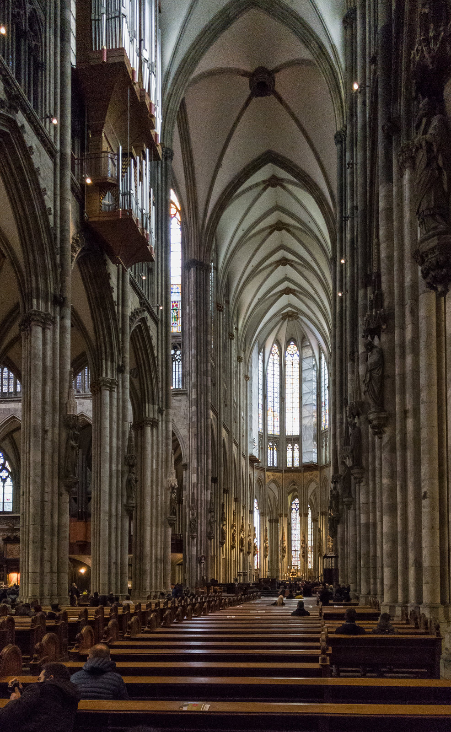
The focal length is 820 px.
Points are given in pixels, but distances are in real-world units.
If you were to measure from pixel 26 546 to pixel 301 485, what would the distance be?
48.5 m

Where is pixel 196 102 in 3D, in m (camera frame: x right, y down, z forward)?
(-1.29, -11.70, 36.31)

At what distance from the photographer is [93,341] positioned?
2508 cm

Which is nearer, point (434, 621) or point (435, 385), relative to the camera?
point (434, 621)

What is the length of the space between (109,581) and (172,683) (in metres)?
18.4

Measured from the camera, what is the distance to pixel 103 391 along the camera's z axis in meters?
24.7

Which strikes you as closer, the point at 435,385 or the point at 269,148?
the point at 435,385

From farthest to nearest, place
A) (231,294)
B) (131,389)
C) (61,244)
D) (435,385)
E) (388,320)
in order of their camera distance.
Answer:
(231,294) → (131,389) → (61,244) → (388,320) → (435,385)

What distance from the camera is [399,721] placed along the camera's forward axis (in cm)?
425

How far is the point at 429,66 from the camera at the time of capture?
21.9ft

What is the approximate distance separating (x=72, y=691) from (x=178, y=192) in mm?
36229

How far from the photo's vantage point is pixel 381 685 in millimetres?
5266

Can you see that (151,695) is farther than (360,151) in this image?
No

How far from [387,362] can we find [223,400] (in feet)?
115

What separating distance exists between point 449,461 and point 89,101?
16.3 meters

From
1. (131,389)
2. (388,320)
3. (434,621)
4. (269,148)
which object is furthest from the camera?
(269,148)

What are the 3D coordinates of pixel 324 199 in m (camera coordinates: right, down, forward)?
(4.80, -8.09, 39.84)

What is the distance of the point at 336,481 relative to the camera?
101ft

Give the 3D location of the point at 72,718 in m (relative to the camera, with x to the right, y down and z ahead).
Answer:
(-0.79, 1.81, 4.20)

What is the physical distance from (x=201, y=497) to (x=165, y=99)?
18566 mm

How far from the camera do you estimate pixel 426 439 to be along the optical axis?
446 inches

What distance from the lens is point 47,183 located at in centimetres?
1892

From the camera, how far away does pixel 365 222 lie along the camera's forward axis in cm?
2031
